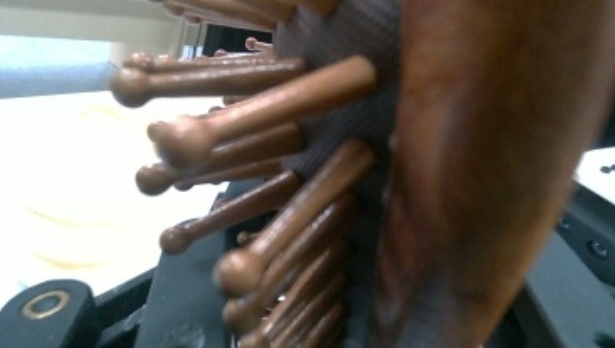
Estimate how far point (x=34, y=148) lies from point (x=14, y=237) in the physical scene. Answer: ~11.5 centimeters
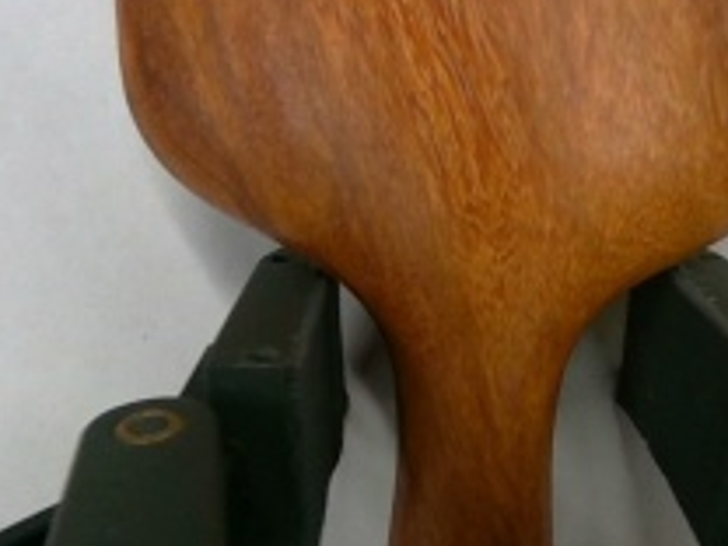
Estimate how far point (x=43, y=537) lies from point (x=474, y=75) in the physical scene. Answer: ~5.7 centimeters
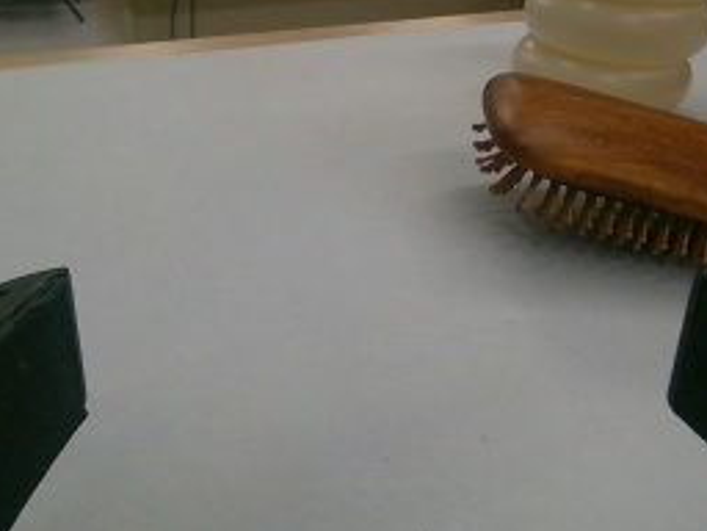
Estimate how far point (x=363, y=308) lies from point (x=509, y=399) in the physical scene. Answer: ~5.7 centimeters
